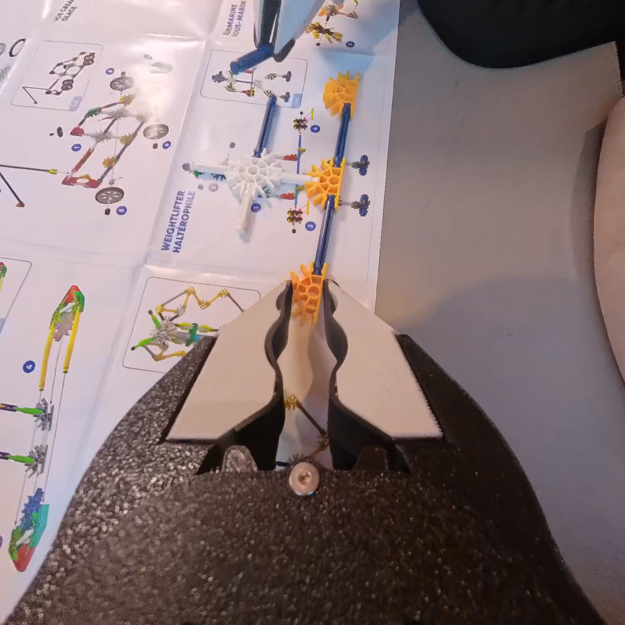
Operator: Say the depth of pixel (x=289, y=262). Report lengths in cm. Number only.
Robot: 16.3
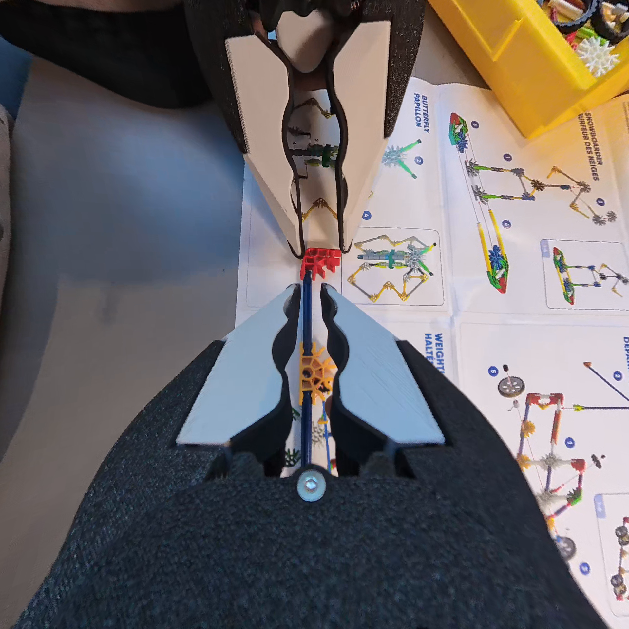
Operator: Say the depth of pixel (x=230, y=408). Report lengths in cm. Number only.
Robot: 7.1
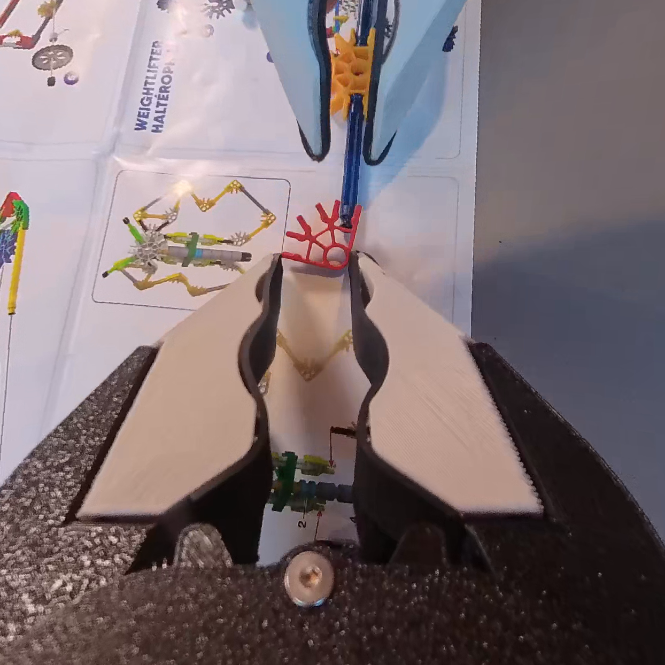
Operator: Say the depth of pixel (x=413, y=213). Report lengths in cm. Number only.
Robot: 15.6
